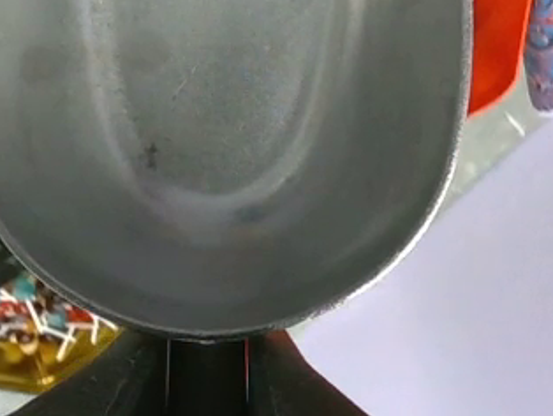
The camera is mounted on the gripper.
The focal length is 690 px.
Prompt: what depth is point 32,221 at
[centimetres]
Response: 11.5cm

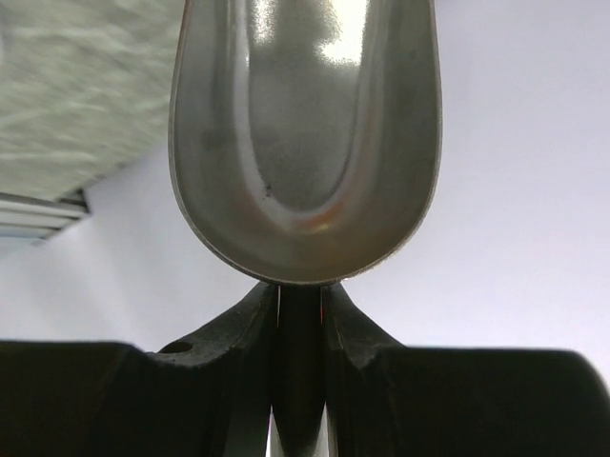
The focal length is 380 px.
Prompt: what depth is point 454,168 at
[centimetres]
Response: 37.1cm

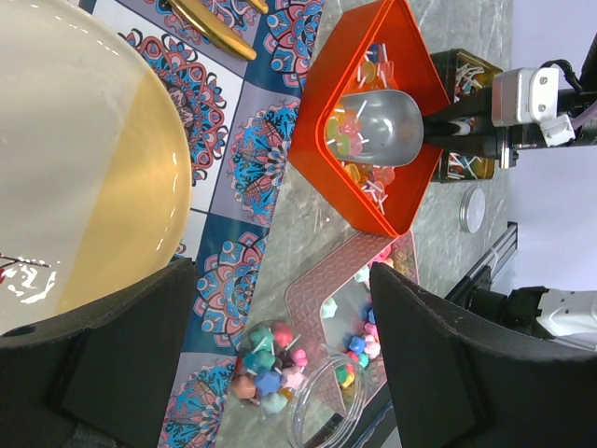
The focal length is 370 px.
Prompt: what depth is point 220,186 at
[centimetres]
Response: 30.3cm

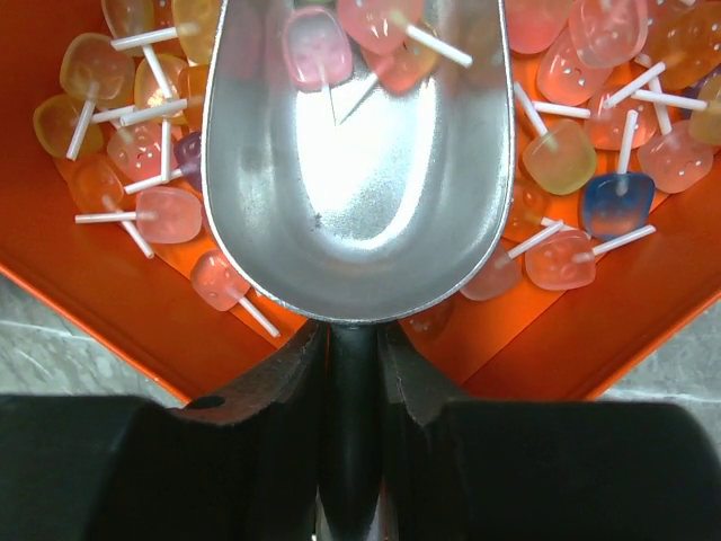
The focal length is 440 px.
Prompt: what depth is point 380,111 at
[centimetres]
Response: 13.7cm

